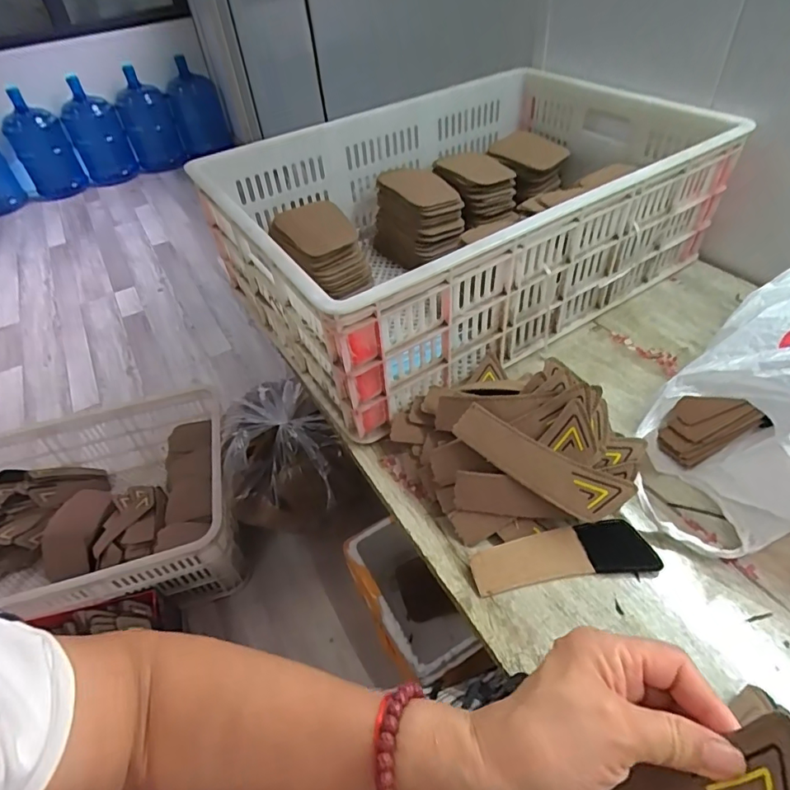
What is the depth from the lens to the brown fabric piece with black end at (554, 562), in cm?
42.3
